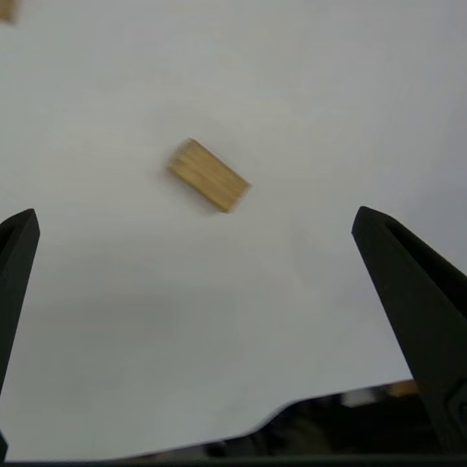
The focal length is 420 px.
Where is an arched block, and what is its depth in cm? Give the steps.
Location: (208, 174)
Endpoints: (175, 151), (239, 202)
Size in pixels = sqrt((239 - 175)**2 + (202 - 151)**2) = 82 px
Real size ~ 6.4 cm
Depth = focal length * real size / size in pixels = 420 * 6.4 / 82 = 32.8 cm
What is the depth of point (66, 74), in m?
0.335
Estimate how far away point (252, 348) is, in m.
0.381
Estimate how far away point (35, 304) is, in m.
0.351
